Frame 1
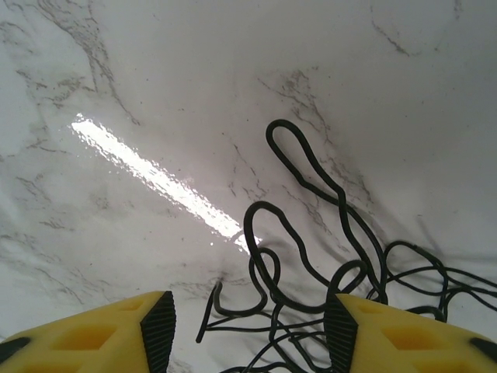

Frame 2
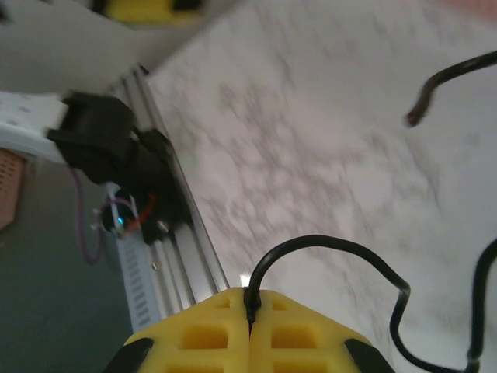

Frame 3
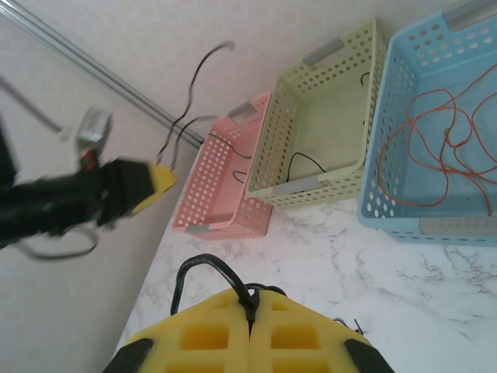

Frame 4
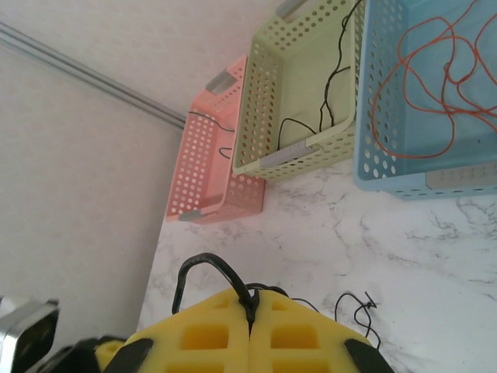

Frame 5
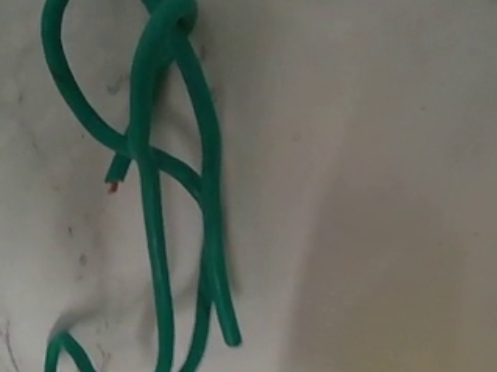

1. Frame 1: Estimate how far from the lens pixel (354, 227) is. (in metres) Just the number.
0.142
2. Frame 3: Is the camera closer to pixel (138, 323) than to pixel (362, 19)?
No.
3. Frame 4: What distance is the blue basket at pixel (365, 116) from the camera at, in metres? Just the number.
0.306
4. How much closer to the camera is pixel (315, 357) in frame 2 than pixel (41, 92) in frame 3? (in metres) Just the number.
0.687
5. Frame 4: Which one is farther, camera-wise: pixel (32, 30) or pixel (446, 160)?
pixel (32, 30)
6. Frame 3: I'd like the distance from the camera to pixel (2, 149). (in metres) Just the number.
0.265
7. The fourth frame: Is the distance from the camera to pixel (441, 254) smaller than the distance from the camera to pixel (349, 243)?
Yes.
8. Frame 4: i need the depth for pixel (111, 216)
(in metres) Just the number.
0.802
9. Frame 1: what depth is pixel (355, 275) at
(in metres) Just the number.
0.152
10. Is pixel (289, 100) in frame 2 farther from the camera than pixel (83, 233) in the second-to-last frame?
No.
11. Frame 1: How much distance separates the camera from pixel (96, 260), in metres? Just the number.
0.158
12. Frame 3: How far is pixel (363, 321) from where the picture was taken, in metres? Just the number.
0.351
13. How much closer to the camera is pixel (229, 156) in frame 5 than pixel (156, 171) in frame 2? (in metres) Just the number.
0.316
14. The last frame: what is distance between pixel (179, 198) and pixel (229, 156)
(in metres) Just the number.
0.012
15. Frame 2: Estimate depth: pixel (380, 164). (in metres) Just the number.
0.309
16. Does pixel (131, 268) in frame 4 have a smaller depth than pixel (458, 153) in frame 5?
No.
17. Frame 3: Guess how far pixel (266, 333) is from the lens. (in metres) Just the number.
0.067
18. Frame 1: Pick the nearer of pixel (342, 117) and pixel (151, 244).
pixel (342, 117)
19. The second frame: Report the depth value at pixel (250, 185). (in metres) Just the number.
0.369
